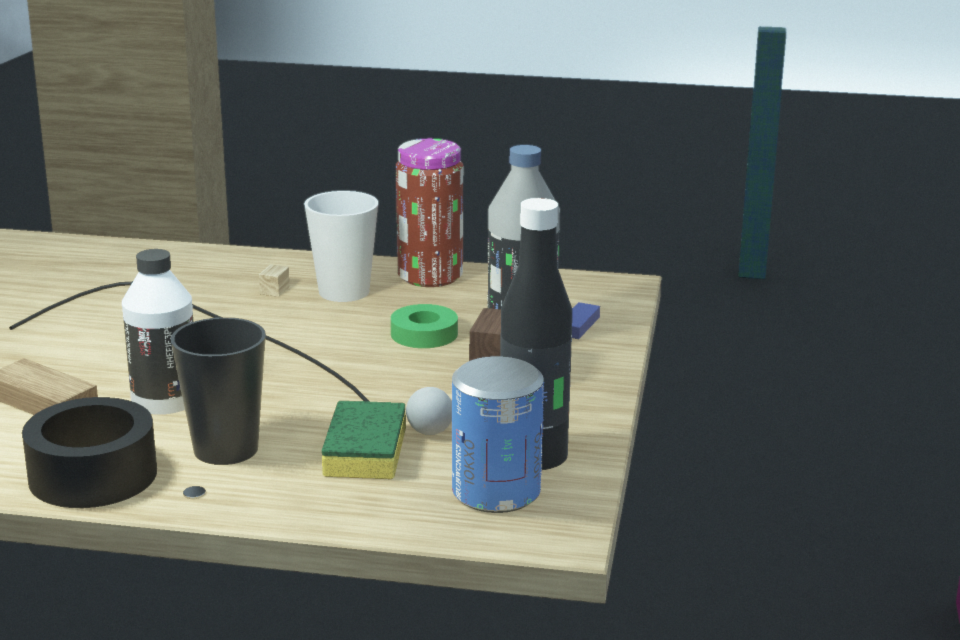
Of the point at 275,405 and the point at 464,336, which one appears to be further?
the point at 464,336

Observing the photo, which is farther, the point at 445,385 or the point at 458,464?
the point at 445,385

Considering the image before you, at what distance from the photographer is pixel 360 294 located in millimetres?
1679

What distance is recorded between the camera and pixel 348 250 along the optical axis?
1645mm

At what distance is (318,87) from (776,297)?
93.67 inches

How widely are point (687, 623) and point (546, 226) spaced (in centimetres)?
157.6

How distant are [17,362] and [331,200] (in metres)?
0.388

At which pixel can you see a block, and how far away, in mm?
(583, 318), 1605 mm

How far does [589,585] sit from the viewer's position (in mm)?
1208

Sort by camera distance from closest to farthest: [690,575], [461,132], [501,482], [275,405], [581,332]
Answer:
[501,482] → [275,405] → [581,332] → [690,575] → [461,132]

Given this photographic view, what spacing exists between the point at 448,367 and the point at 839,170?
143.74 inches

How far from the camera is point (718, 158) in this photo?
505.4 cm

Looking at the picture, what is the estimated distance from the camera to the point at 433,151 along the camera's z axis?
1668 mm

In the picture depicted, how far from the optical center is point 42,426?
1311 millimetres

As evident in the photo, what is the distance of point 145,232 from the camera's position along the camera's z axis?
397.9cm

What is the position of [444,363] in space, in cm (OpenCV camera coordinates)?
(-3.5, 4.3, 153.8)

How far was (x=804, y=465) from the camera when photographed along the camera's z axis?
3208 millimetres

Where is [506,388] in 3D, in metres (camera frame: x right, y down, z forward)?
(0.021, 0.054, 1.241)
